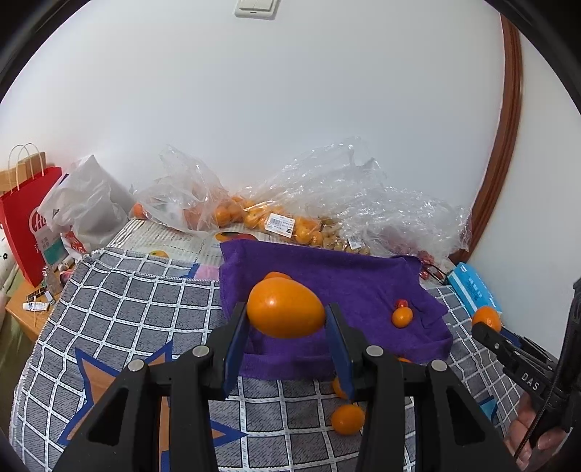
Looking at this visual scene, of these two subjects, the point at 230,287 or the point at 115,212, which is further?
the point at 115,212

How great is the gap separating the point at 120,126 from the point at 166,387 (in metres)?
0.606

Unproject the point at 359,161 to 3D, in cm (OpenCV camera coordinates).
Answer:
(17.2, -21.7, 47.9)

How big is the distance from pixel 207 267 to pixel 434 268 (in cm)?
50.7

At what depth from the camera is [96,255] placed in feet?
0.859

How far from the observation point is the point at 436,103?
1.260 ft

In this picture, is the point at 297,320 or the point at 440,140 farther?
the point at 440,140

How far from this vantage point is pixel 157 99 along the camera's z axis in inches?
14.04

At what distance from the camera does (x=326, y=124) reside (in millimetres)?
429

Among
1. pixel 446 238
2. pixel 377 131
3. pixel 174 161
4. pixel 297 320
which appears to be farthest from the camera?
pixel 446 238

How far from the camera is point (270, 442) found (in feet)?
0.492

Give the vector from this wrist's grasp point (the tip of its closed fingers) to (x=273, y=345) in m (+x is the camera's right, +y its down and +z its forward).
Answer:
(-0.016, 0.073, 0.114)

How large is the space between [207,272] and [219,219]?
144 millimetres

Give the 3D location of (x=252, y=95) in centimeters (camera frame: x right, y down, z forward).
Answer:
(-7.3, -33.3, 38.4)

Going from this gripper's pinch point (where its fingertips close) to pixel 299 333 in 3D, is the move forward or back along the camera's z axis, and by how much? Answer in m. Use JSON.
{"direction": "back", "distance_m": 0.025}

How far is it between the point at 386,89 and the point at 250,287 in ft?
1.695

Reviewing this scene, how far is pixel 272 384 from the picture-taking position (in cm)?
20.5

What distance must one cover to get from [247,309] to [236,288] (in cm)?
16.2

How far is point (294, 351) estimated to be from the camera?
244 millimetres

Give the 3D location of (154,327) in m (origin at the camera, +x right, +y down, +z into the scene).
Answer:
(-0.158, 0.090, 0.223)

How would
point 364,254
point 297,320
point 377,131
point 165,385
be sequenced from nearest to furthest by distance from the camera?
point 165,385 < point 297,320 < point 364,254 < point 377,131

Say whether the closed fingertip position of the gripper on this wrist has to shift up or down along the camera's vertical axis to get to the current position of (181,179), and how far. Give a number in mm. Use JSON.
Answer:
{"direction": "up", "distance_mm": 141}

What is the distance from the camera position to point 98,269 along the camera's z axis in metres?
0.251

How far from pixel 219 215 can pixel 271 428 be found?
37.6cm

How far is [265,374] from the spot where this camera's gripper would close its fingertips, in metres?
0.114

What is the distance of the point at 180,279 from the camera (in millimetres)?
294

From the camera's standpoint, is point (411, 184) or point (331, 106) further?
point (411, 184)
